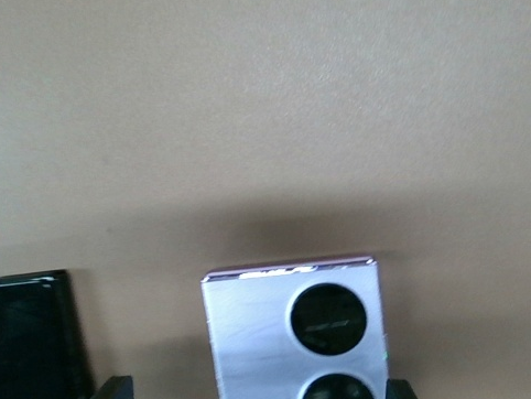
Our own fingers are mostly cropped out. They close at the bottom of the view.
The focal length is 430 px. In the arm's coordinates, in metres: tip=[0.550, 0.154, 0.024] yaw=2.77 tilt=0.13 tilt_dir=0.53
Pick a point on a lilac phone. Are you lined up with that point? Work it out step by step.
Lilac phone: at (297, 355)
Where the gripper would land: (267, 362)
Offset right in the picture ≈ 0.014 m
Offset up in the picture ≈ 0.003 m
Picture right, in the arm's axes = (cos(yaw), sin(yaw)) = (cos(2.77), sin(2.77)) = (-0.932, 0.363)
Picture up, in the arm's axes = (-sin(yaw), cos(yaw)) = (-0.363, -0.932)
Move = offset right × picture right + offset up × picture up = 0.014 × (-0.932, 0.363) + 0.003 × (-0.363, -0.932) = (-0.014, 0.002) m
Goal = tip + move = (0.550, 0.154) + (-0.014, 0.002) = (0.536, 0.156) m
Length of the move = √((-0.014)² + 0.002²) = 0.014 m
Lined up (within 0.02 m)? 0.014 < 0.02, so yes
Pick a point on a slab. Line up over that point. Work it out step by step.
Slab: at (3, 359)
Where the gripper would land: (267, 362)
Offset right in the picture ≈ -0.123 m
Offset up in the picture ≈ -0.004 m
Picture right, in the arm's axes = (cos(yaw), sin(yaw)) = (cos(2.77), sin(2.77)) = (-0.932, 0.363)
Picture up, in the arm's axes = (-sin(yaw), cos(yaw)) = (-0.363, -0.932)
Move = offset right × picture right + offset up × picture up = -0.123 × (-0.932, 0.363) + (-0.004) × (-0.363, -0.932) = (0.116, -0.041) m
Goal = tip + move = (0.550, 0.154) + (0.116, -0.041) = (0.666, 0.113) m
Length of the move = √(0.116² + (-0.041)²) = 0.123 m
Lined up before the move (within 0.02 m)? 0.123 ≥ 0.02, so no
